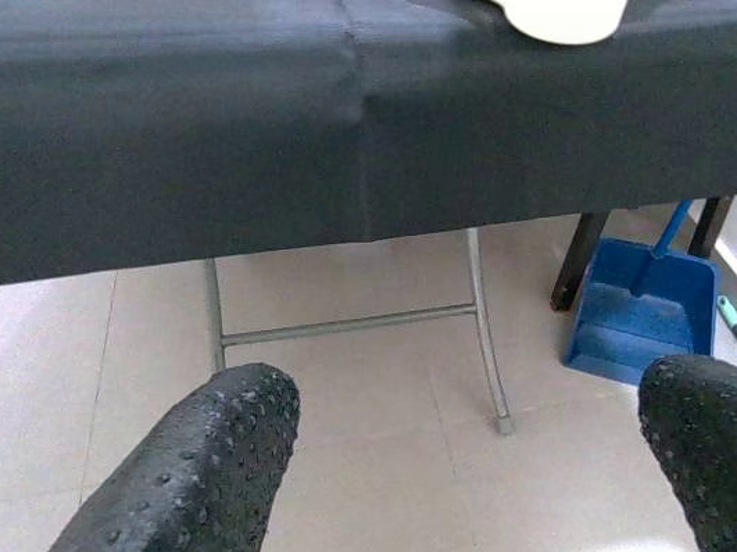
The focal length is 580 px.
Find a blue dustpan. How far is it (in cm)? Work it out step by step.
Location: (647, 297)
Edges: (575, 325), (716, 270)
Apparent size = sqrt((716 - 575)^2 + (325 - 270)^2) = 151 px
Real size ≈ 24.4 cm
Distance = focal length * real size / apparent size = 580 * 24.4 / 151 = 93.7 cm
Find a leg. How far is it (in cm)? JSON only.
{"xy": [568, 287], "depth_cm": 97.6}
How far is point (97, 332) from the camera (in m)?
1.03
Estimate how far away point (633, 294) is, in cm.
100.6
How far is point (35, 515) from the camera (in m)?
0.83
